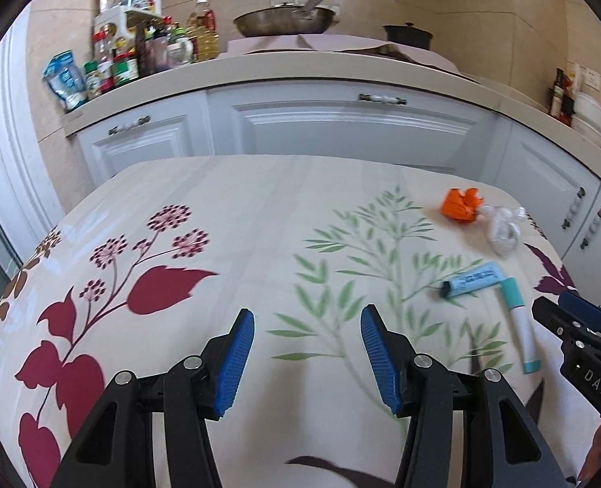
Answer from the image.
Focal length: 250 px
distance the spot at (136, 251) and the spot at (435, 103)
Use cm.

68.5 cm

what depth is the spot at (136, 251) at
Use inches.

8.5 in

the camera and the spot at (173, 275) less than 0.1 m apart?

nope

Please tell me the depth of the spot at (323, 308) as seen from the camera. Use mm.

168 mm

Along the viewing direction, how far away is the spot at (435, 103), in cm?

49.0 cm

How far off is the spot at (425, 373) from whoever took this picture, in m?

0.064 m

